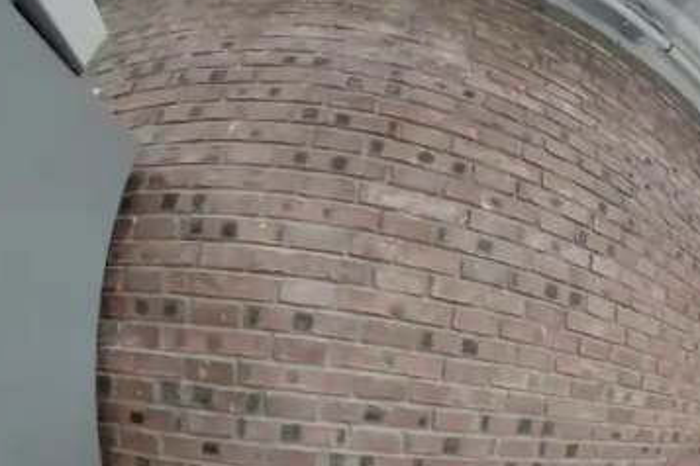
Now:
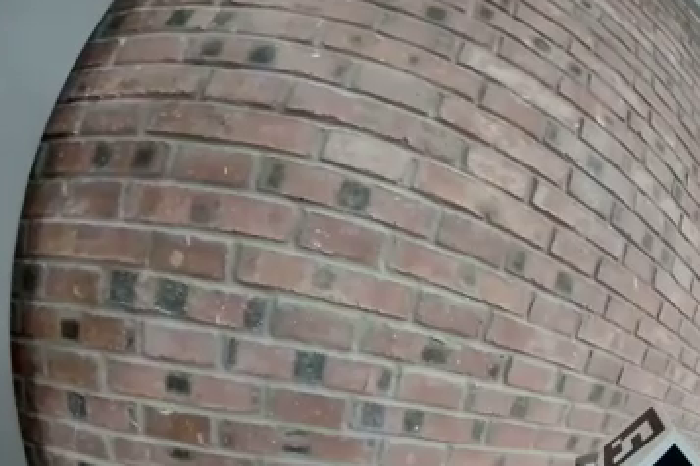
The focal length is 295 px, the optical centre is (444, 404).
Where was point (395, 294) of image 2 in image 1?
[338, 380]
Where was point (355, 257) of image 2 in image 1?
[310, 361]
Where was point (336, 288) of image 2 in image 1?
[300, 382]
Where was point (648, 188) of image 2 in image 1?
[545, 246]
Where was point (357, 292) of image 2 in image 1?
[315, 383]
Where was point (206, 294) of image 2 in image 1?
[223, 394]
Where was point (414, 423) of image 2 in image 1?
[367, 465]
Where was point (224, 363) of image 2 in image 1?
[238, 434]
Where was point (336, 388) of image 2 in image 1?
[309, 445]
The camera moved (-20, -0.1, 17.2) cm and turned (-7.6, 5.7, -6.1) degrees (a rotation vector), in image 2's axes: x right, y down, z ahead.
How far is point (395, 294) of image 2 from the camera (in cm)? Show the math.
Same point in image 1: (338, 380)
Lens distortion: small
Without the rotation = (338, 380) rotated by (7.6, -5.7, 6.1) degrees = (306, 324)
Parallax in x = 306 - 395 = -89 px
Pixels from centre = 306 - 444 = -138 px
Depth = (focal length · move right - pixels from centre · move ahead) / parallax = (295 · (-20) - (-138) · 17.2) / (-89) = (-5900 - (-2373.6)) / (-89) = -3526.4 / (-89) = 39.6 cm
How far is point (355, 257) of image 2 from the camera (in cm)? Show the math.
Same point in image 1: (310, 361)
Lens distortion: too large to triangulate
Depth ≈ 35.6 cm
